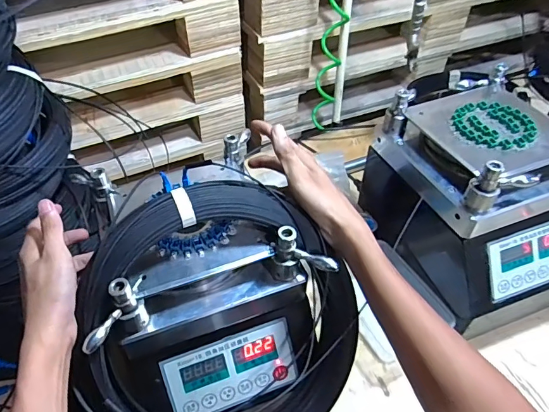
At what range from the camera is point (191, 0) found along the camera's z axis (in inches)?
31.35

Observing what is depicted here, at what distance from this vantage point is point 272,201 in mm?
447

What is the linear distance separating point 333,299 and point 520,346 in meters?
0.387

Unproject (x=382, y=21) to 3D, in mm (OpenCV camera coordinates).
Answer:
(253, -447, 1024)

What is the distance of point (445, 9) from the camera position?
1.080m

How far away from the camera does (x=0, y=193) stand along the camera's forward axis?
0.559 m

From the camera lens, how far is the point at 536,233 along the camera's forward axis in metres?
0.610

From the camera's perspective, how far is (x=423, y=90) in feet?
4.126

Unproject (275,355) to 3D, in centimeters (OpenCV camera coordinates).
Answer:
(-0.3, 17.6, 50.5)

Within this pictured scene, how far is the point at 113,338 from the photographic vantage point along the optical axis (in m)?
0.428

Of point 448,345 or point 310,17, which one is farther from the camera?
point 310,17

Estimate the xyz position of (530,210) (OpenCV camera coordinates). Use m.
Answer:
(0.377, 0.004, 0.669)

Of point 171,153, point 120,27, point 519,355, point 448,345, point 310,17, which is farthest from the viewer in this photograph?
point 171,153

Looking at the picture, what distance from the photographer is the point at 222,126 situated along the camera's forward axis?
1.033 meters

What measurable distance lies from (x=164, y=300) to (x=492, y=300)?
17.37 inches

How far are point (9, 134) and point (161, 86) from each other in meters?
0.549

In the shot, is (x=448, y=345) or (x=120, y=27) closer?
(x=448, y=345)

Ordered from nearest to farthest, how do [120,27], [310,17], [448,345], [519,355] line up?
[448,345] < [519,355] < [120,27] < [310,17]

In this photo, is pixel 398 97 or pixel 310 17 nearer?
pixel 398 97

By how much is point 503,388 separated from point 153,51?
893 millimetres

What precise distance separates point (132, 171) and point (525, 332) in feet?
2.726

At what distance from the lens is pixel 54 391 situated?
0.338m

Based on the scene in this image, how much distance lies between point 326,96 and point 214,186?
62.2 centimetres
